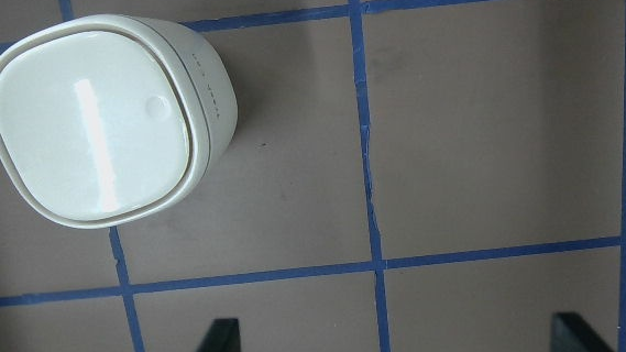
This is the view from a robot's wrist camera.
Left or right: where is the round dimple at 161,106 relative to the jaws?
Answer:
left
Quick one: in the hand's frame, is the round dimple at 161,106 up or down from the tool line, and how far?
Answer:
up 66 millimetres
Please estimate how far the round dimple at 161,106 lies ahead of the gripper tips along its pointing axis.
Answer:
161 millimetres
